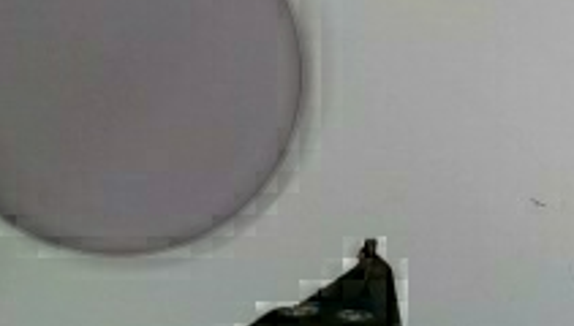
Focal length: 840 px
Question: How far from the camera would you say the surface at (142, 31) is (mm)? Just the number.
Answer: 503

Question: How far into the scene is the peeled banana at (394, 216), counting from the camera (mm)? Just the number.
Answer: not found

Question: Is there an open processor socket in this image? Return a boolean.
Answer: false

